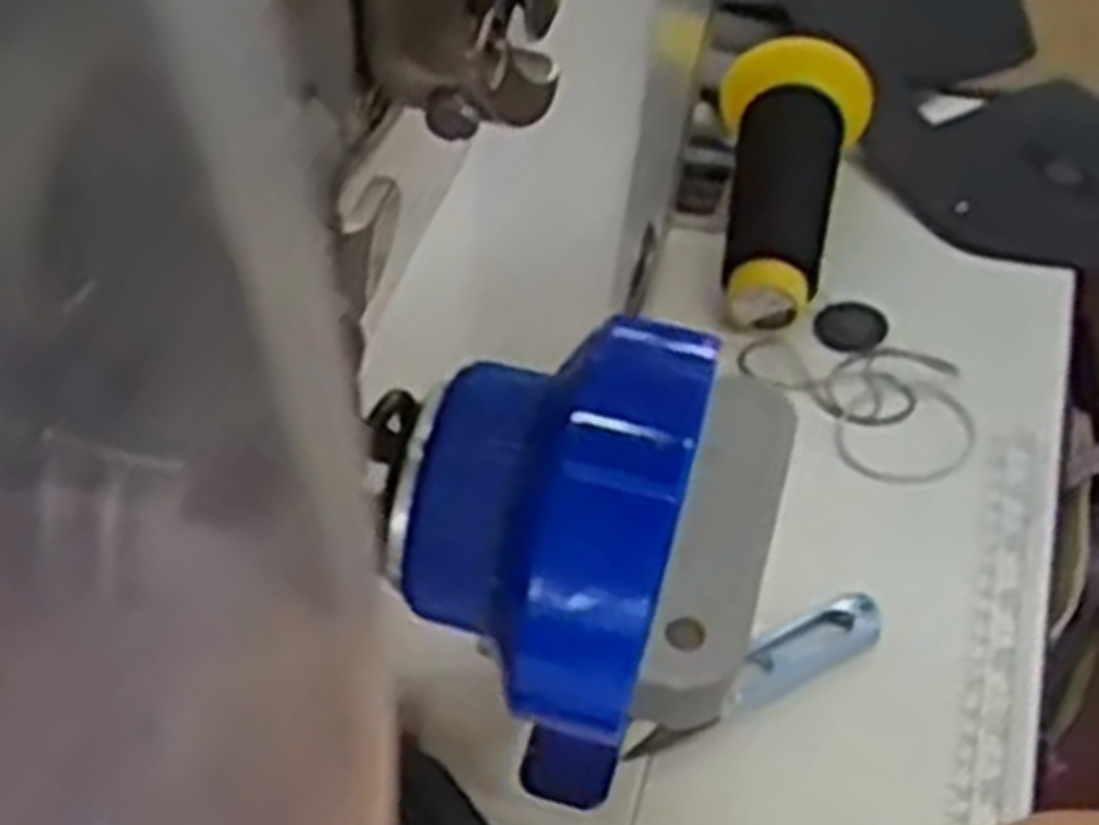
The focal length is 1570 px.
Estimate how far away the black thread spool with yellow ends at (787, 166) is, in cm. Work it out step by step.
Opposite edges: (787, 35), (787, 326)
True size: about 11.5 cm
Size in the image = 326 - 35 = 291 px
Distance = focal length * true size / size in the image = 1570 * 11.5 / 291 = 62.0 cm
